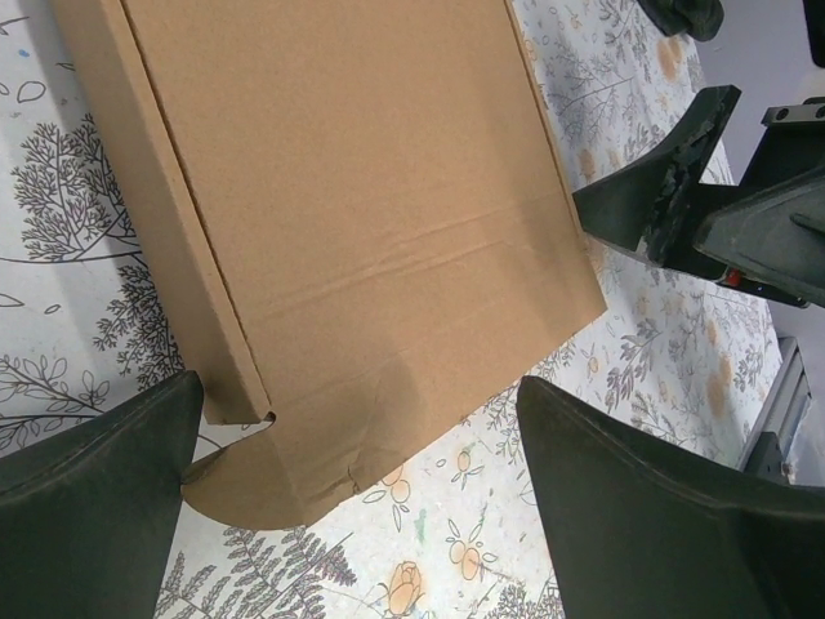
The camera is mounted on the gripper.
L/R offset to the box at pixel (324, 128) from the tips?
-> 1.2 cm to the left.
In gripper-forward terms, how far away is the box from the tips?
(A) 3.7 cm
(B) 7.0 cm
-> B
